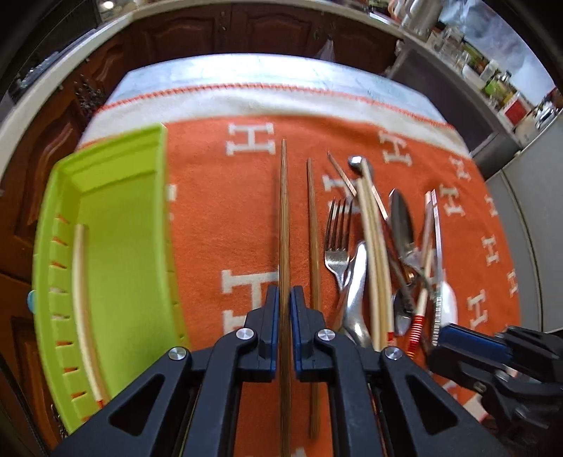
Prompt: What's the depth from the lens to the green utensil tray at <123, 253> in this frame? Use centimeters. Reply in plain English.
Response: The green utensil tray at <123, 253> lies at roughly 13.6 cm from the camera.

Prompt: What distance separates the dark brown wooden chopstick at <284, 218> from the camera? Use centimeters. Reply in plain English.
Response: Along the camera's viewing axis, the dark brown wooden chopstick at <284, 218> is 15.9 cm out.

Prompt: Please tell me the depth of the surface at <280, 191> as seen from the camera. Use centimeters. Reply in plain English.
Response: Seen from the camera, the surface at <280, 191> lies at a depth of 17.1 cm.

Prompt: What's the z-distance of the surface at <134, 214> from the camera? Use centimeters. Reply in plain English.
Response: The distance from the camera to the surface at <134, 214> is 14.8 cm.

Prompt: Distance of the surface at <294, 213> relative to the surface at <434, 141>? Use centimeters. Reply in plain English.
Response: The surface at <294, 213> lies at a distance from the surface at <434, 141> of about 30.4 cm.

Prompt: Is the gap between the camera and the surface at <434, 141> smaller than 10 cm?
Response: No.

